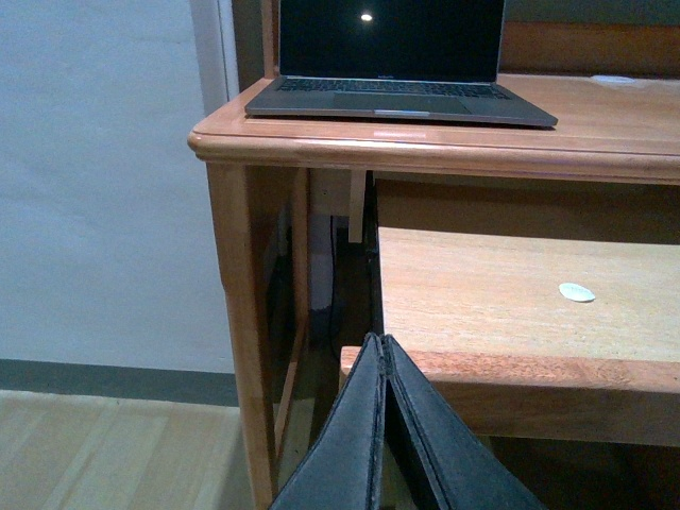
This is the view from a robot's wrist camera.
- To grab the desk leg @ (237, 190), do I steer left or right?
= left
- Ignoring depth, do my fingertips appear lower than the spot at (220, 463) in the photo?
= no
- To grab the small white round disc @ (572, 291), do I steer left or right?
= right
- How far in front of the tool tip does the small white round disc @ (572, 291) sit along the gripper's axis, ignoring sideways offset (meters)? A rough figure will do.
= 0.18
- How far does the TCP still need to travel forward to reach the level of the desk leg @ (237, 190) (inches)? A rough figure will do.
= 11
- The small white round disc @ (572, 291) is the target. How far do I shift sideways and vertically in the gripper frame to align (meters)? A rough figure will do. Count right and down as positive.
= [0.16, 0.11]
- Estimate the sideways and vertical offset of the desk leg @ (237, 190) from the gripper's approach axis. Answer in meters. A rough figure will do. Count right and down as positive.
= [-0.10, 0.06]
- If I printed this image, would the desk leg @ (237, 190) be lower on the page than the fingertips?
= no
